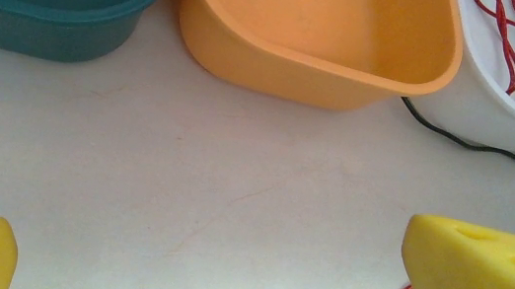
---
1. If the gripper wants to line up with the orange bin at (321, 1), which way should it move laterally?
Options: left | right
right
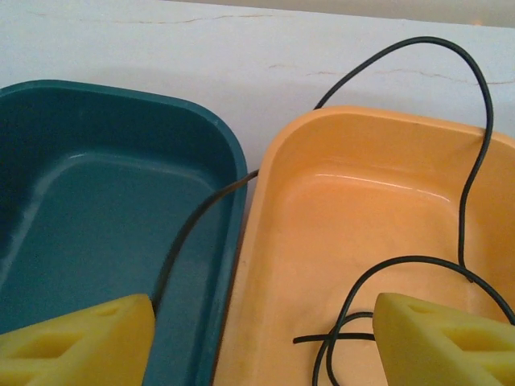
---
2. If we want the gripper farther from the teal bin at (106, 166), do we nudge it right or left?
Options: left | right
right
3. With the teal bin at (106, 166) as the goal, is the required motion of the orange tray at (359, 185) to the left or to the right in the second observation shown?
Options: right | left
left
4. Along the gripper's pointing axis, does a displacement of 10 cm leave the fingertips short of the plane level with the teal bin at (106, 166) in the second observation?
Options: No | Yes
Yes
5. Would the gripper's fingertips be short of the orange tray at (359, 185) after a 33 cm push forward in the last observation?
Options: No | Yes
No
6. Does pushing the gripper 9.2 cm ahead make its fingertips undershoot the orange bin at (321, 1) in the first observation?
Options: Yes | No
Yes
